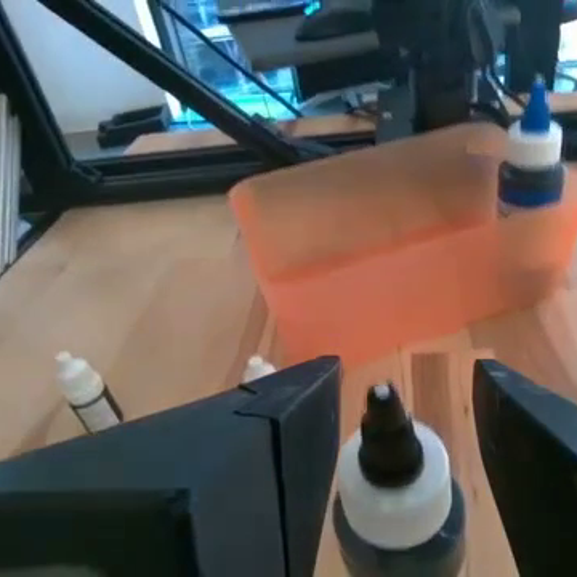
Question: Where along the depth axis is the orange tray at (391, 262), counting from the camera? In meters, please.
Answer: 0.245 m

